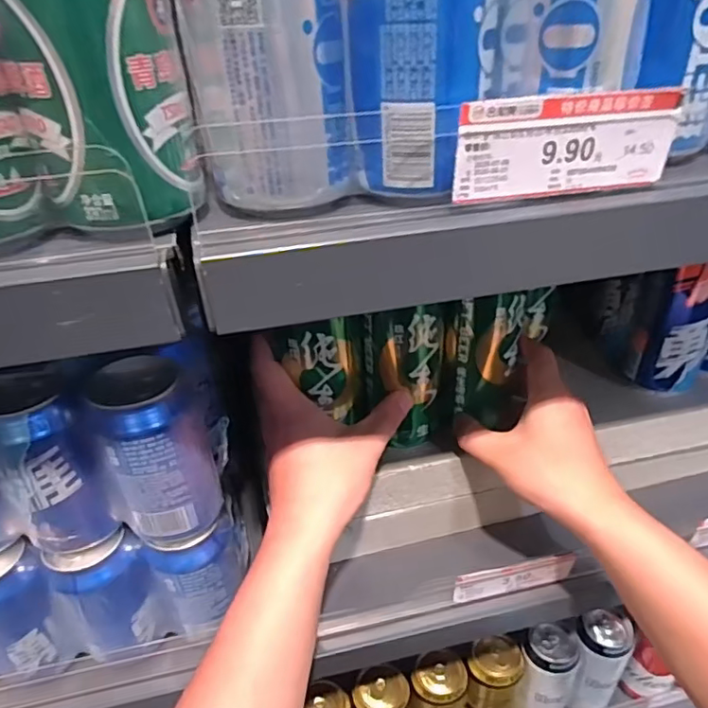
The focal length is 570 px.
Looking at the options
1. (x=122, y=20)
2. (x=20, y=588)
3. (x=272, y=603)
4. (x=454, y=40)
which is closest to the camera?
(x=122, y=20)

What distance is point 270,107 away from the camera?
0.807 ft

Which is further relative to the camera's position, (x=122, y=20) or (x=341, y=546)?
(x=341, y=546)

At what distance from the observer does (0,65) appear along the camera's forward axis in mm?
234

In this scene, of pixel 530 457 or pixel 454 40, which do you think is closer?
pixel 454 40

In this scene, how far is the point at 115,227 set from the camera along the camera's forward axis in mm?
251

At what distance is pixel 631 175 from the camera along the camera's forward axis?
282 millimetres

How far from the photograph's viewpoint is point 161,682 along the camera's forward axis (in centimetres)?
43.0

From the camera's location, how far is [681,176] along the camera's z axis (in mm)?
329

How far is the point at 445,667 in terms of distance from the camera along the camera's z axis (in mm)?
579

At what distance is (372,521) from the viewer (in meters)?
0.477

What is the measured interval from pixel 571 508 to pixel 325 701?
1.189ft

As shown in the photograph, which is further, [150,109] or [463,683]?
[463,683]

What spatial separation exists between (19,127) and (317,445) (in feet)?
0.758

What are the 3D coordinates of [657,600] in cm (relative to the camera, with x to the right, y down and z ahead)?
(19.5, 15.9, 34.2)

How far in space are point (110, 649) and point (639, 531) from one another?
1.275 ft

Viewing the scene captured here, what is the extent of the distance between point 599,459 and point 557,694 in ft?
1.250

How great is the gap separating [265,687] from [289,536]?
3.55 inches

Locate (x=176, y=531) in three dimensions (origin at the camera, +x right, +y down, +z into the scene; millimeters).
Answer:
(-117, 119, 364)

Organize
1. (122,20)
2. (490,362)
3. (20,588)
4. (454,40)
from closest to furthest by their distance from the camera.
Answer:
(122,20)
(454,40)
(20,588)
(490,362)

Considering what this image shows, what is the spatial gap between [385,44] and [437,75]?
2.4 centimetres

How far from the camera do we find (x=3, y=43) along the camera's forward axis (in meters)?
0.228

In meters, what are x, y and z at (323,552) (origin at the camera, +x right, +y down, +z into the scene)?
(-0.020, 0.130, 0.352)
